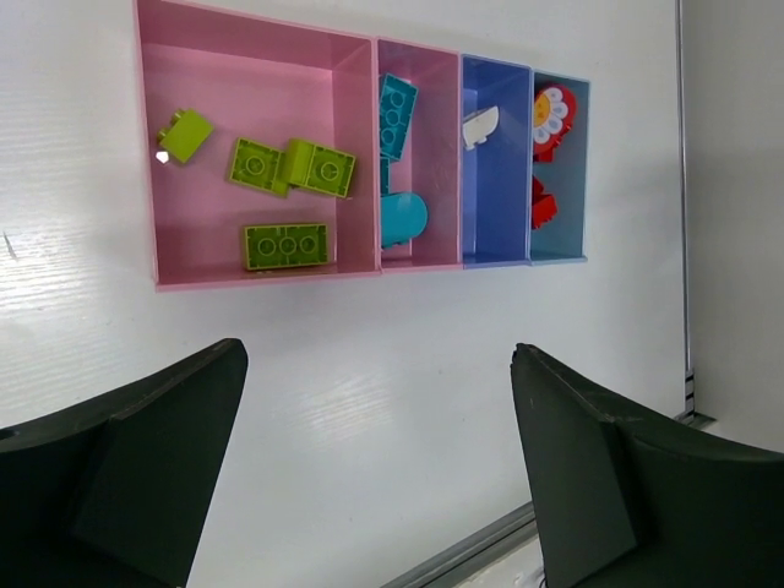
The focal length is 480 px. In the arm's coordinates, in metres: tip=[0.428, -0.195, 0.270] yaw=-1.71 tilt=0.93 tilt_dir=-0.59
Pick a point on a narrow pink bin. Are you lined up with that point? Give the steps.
Narrow pink bin: at (439, 159)
Going straight down, the gripper lands at: (219, 299)
Error right in the picture ≈ 0.166 m
Error up in the picture ≈ 0.113 m
Picture right, in the arm's axes = (cos(yaw), sin(yaw)) = (cos(-1.71), sin(-1.71)) = (-0.139, -0.990)
Picture up, in the arm's axes = (-sin(yaw), cos(yaw)) = (0.990, -0.139)
Move = error right * picture right + error up * picture up = 0.166 * (-0.139, -0.990) + 0.113 * (0.990, -0.139) = (0.089, -0.180) m
Target = tip + move = (0.428, -0.195) + (0.089, -0.180) = (0.517, -0.375) m
Distance to move = sqrt(0.089^2 + (-0.180)^2) = 0.201 m
Lined up (within 0.02 m)? 0.201 >= 0.02, so no
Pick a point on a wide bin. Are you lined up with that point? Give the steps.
Wide bin: at (207, 265)
Going straight down, the gripper lands at: (219, 299)
Error right in the picture ≈ -0.009 m
Error up in the picture ≈ 0.026 m
Picture right, in the arm's axes = (cos(yaw), sin(yaw)) = (cos(-1.71), sin(-1.71)) = (-0.139, -0.990)
Picture up, in the arm's axes = (-sin(yaw), cos(yaw)) = (0.990, -0.139)
Move = error right * picture right + error up * picture up = -0.009 * (-0.139, -0.990) + 0.026 * (0.990, -0.139) = (0.027, 0.005) m
Target = tip + move = (0.428, -0.195) + (0.027, 0.005) = (0.455, -0.190) m
Distance to move = sqrt(0.027^2 + 0.005^2) = 0.027 m
Lined up (within 0.02 m)? 0.027 >= 0.02, so no
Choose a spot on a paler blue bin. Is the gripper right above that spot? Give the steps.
Paler blue bin: at (561, 244)
Going straight down, the gripper lands at: (219, 299)
Error right in the picture ≈ 0.317 m
Error up in the picture ≈ 0.048 m
Picture right, in the arm's axes = (cos(yaw), sin(yaw)) = (cos(-1.71), sin(-1.71)) = (-0.139, -0.990)
Picture up, in the arm's axes = (-sin(yaw), cos(yaw)) = (0.990, -0.139)
Move = error right * picture right + error up * picture up = 0.317 * (-0.139, -0.990) + 0.048 * (0.990, -0.139) = (0.003, -0.321) m
Target = tip + move = (0.428, -0.195) + (0.003, -0.321) = (0.431, -0.516) m
Distance to move = sqrt(0.003^2 + (-0.321)^2) = 0.321 m
Lined up (within 0.02 m)? 0.321 >= 0.02, so no
